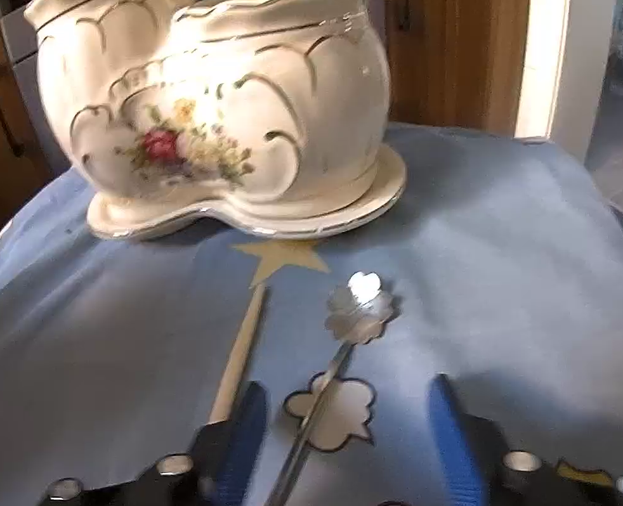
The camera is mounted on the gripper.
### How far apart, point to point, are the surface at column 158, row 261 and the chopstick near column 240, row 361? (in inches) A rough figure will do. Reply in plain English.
In the real scene, the surface at column 158, row 261 and the chopstick near column 240, row 361 are separated by 3 inches, point to point.

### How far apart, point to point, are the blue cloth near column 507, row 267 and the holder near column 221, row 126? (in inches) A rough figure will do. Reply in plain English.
In the real scene, the blue cloth near column 507, row 267 and the holder near column 221, row 126 are separated by 5 inches, point to point.

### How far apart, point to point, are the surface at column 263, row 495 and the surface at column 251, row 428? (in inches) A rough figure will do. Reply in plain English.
In the real scene, the surface at column 263, row 495 and the surface at column 251, row 428 are separated by 1 inch, point to point.

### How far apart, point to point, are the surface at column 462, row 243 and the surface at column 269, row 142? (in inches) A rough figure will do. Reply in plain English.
In the real scene, the surface at column 462, row 243 and the surface at column 269, row 142 are separated by 4 inches, point to point.

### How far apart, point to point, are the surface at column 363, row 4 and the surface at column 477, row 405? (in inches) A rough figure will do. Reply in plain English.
In the real scene, the surface at column 363, row 4 and the surface at column 477, row 405 are separated by 6 inches, point to point.

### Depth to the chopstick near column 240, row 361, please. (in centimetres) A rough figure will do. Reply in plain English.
The chopstick near column 240, row 361 has a depth from the camera of 15 centimetres.

